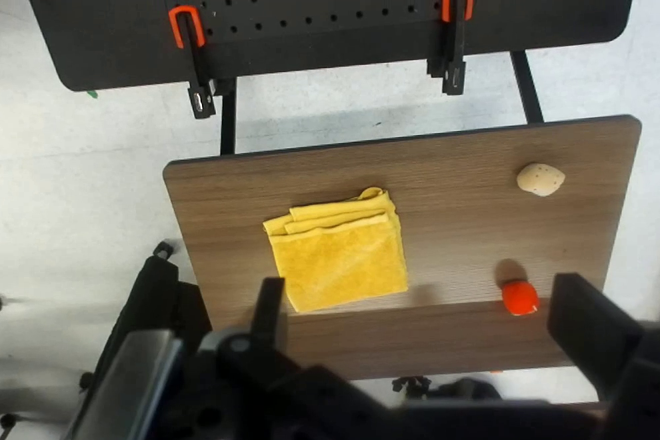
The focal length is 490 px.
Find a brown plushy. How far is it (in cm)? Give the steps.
Position in the image: (540, 179)
Endpoints: (519, 172), (561, 186)
Size in the image = sqrt((561 - 519)^2 + (186 - 172)^2) = 44 px
True size ≈ 5.4 cm
Depth = focal length * true size / size in the image = 490 * 5.4 / 44 = 60.1 cm
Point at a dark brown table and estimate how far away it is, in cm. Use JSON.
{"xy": [465, 234], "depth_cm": 70.8}
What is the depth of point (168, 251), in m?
1.549
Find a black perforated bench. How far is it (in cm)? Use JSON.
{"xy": [339, 55], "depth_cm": 55.0}
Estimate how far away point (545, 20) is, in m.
0.527
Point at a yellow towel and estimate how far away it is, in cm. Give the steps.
Position in the image: (342, 261)
Endpoints: (276, 267), (401, 236)
Size in the image = sqrt((401 - 276)^2 + (267 - 236)^2) = 129 px
True size ≈ 18.9 cm
Depth = focal length * true size / size in the image = 490 * 18.9 / 129 = 71.8 cm
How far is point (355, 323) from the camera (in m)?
0.805
